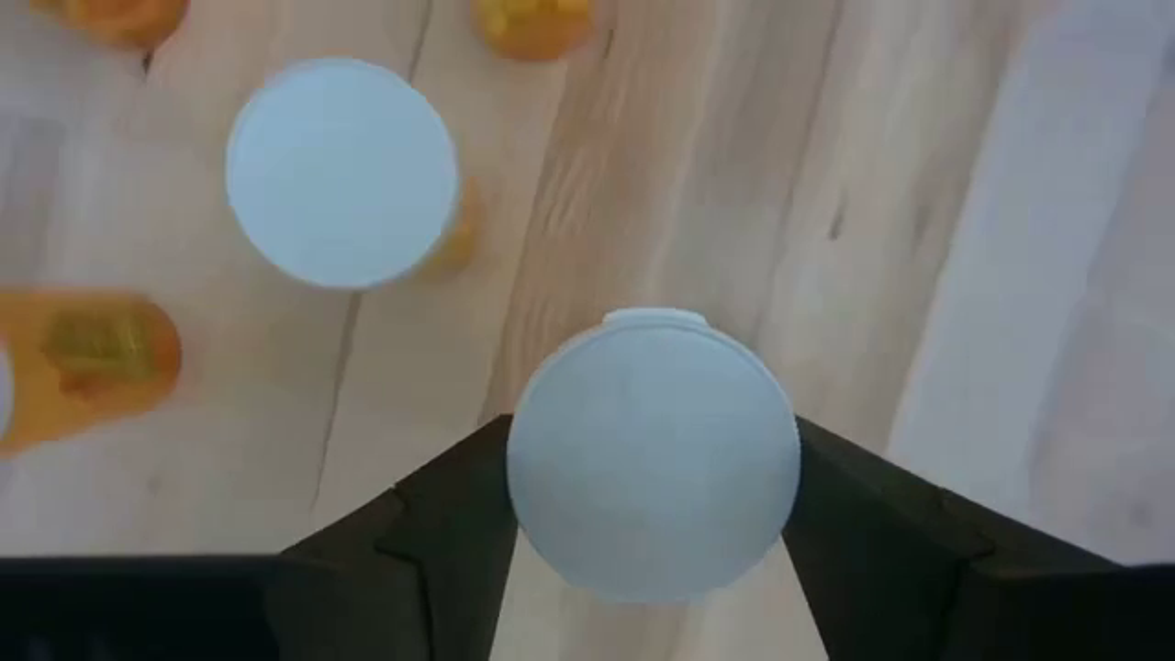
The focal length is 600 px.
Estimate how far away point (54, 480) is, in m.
0.182
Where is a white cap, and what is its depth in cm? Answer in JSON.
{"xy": [654, 447], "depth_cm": 8.8}
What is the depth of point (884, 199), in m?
0.187
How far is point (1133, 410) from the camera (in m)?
0.195
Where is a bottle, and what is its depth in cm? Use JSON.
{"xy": [87, 340], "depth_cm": 15.4}
